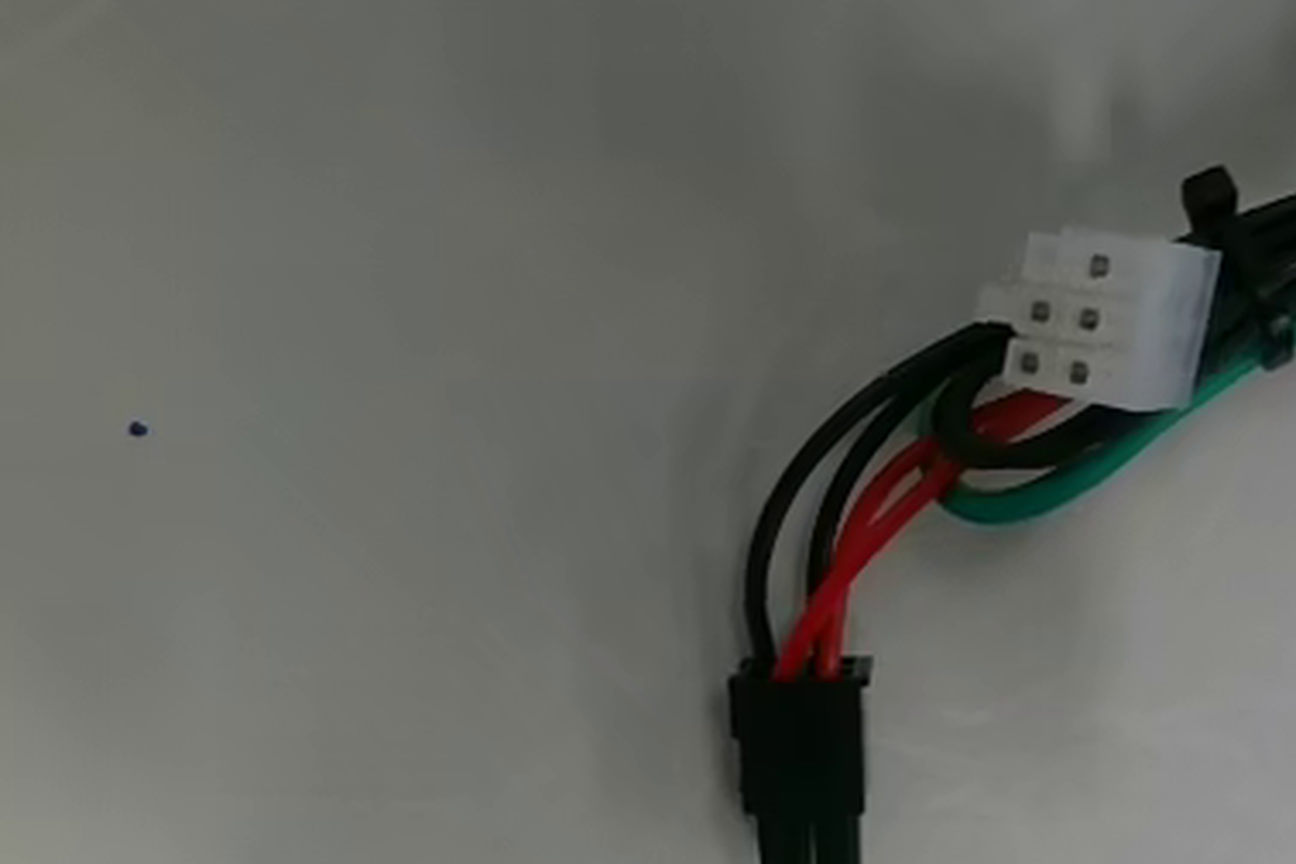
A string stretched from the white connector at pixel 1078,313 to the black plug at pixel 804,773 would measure 5.5 centimeters.
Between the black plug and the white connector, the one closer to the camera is the white connector.
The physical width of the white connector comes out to 1.3 centimeters.
